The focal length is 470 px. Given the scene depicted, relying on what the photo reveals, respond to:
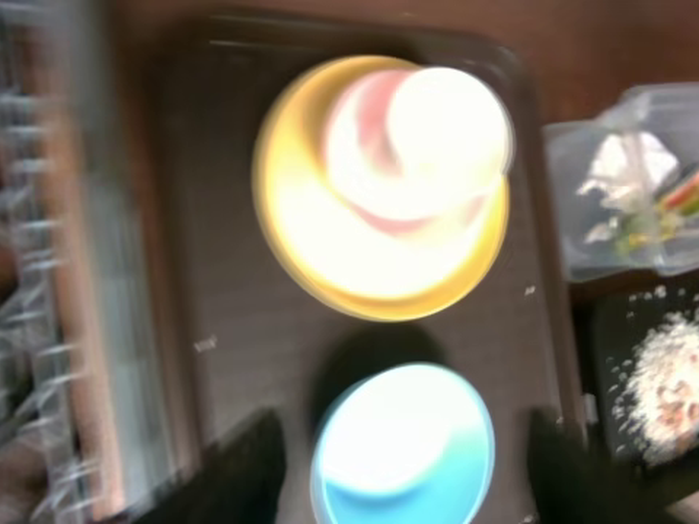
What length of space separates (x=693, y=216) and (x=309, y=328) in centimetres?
36.7

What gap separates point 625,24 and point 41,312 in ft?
1.795

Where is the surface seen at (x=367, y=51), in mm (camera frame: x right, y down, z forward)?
(14, -157, 352)

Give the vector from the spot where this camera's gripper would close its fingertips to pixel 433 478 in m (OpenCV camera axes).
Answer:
(0.051, 0.121, 0.239)

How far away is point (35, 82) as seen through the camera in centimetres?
27.3

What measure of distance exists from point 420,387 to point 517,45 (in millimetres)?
305

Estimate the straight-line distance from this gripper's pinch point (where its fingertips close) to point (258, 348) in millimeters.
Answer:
227

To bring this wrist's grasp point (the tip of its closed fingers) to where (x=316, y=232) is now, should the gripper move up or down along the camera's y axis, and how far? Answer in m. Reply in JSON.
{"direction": "up", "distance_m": 0.054}

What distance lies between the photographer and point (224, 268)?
30.8 centimetres

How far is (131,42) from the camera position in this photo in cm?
30.1

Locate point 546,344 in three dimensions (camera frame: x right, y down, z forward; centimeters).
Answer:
(16.7, 7.0, 38.5)

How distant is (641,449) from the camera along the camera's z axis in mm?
407

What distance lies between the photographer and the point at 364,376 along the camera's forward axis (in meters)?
0.330

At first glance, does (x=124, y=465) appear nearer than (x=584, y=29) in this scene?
Yes

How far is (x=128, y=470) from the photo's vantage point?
0.858 ft

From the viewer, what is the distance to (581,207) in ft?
1.302

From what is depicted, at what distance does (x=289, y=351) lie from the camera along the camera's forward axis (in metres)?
0.316

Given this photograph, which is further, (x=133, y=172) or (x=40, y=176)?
(x=133, y=172)

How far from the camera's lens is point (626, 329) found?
41.5 cm

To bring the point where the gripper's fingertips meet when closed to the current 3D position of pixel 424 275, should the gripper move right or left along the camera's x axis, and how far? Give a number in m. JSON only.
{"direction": "right", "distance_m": 0.046}

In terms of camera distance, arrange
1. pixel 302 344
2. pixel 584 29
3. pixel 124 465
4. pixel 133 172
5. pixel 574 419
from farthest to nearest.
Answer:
pixel 584 29
pixel 574 419
pixel 302 344
pixel 133 172
pixel 124 465

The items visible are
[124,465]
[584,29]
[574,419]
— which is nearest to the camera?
[124,465]

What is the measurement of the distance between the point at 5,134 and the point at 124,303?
0.354 ft

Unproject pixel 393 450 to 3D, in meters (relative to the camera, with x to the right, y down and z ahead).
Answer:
(0.032, 0.133, 0.332)

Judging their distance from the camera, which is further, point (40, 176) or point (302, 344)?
point (302, 344)

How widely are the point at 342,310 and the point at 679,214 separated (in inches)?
12.73

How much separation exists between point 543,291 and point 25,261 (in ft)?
1.172
